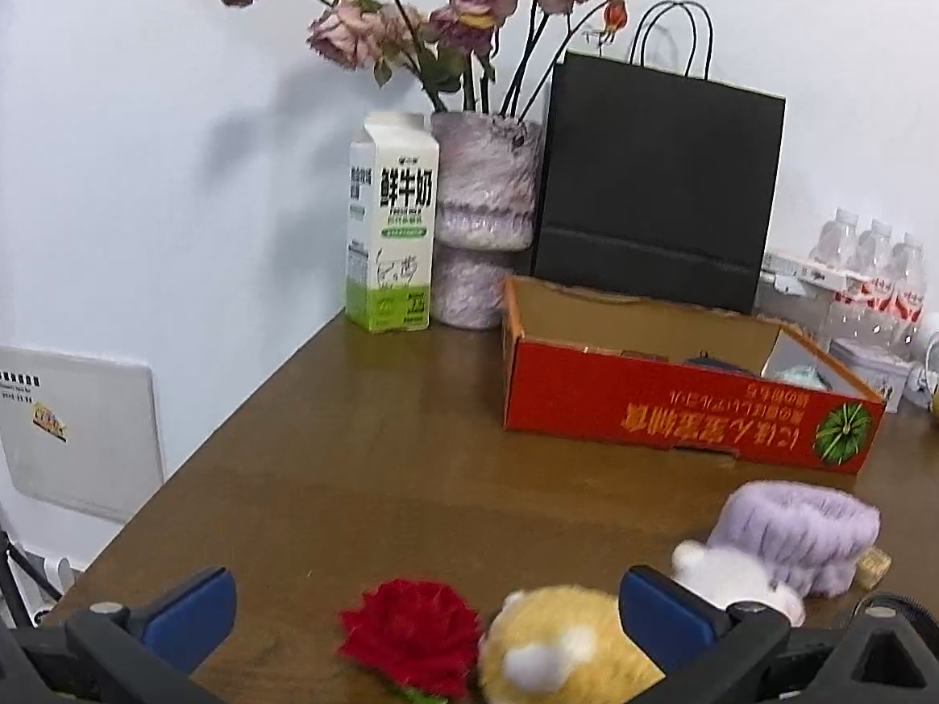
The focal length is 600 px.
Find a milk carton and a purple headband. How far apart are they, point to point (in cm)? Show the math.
Milk carton: at (392, 220), depth ~ 58.3 cm
Purple headband: at (797, 526), depth ~ 25.8 cm
Offset in the image plane ~ 33.8 cm
Depth offset = 58.3 - 25.8 = 32.5 cm
Total distance = sqrt(offset in the image plane**2 + depth offset**2) = sqrt(33.8**2 + 32.5**2) = 46.9 cm
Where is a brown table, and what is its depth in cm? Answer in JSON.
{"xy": [350, 467], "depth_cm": 38.1}
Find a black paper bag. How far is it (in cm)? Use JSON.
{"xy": [658, 183], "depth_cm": 56.9}
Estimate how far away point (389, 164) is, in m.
0.555
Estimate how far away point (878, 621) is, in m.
0.077
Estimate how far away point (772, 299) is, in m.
0.602
